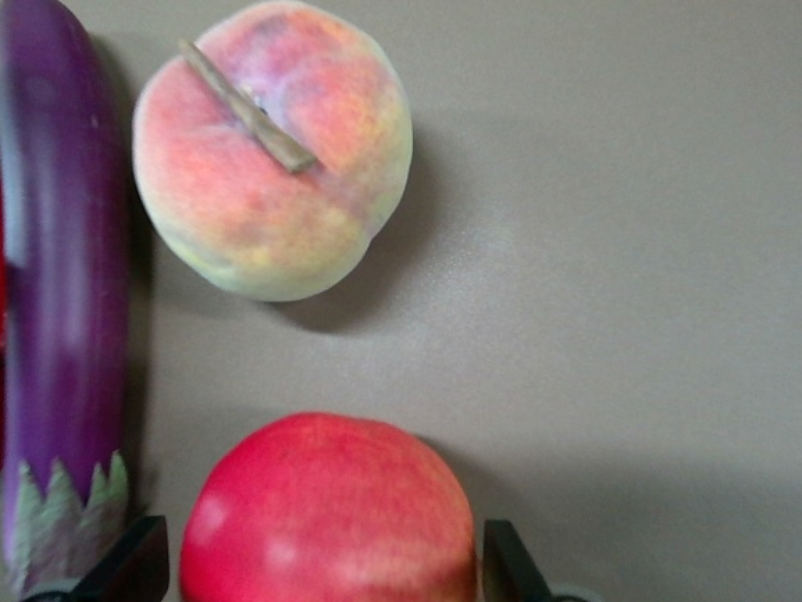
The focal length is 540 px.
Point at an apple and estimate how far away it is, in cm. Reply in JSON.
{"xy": [330, 556], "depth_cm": 11.4}
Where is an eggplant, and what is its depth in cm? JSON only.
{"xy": [61, 142], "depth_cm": 18.1}
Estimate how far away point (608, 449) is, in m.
0.17
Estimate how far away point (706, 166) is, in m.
0.17
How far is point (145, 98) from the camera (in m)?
0.14
